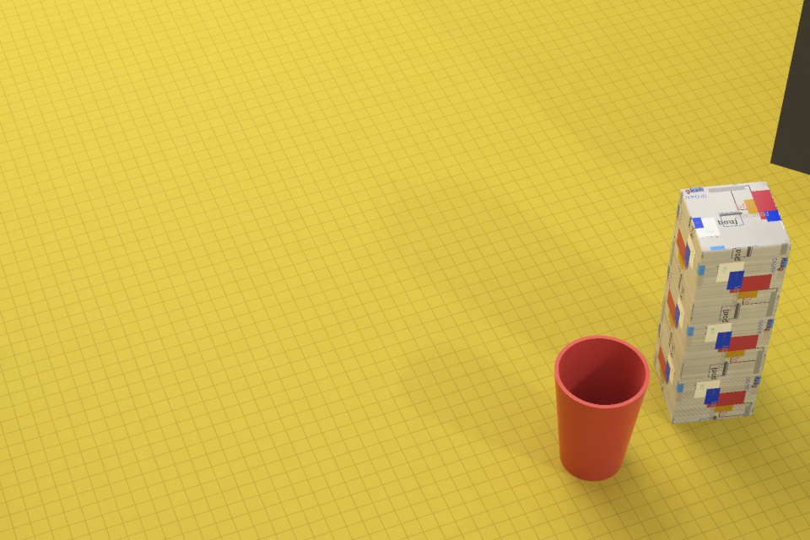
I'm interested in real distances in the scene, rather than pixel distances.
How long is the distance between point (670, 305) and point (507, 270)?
18.9 cm

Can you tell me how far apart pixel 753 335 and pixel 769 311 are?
0.086ft

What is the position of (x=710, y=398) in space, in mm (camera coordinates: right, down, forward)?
(236, 99, 1341)

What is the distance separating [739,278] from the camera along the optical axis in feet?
4.08

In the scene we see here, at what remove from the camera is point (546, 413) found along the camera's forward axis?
1367 millimetres

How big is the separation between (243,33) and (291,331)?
0.39m

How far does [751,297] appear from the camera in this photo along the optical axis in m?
1.26

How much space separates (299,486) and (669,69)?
593 mm

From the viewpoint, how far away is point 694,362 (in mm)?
1306

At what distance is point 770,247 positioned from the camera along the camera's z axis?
1.22 meters

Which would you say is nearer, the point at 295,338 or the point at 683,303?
the point at 683,303

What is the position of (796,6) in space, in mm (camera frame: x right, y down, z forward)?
(389, -262, 1724)

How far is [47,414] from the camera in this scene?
4.482ft

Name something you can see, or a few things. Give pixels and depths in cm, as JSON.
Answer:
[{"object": "cup", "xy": [599, 382], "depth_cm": 131.6}]

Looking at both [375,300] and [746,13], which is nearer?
[375,300]

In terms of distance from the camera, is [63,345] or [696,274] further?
[63,345]

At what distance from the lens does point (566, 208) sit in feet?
5.00

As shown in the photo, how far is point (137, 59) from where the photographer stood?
166.7 cm
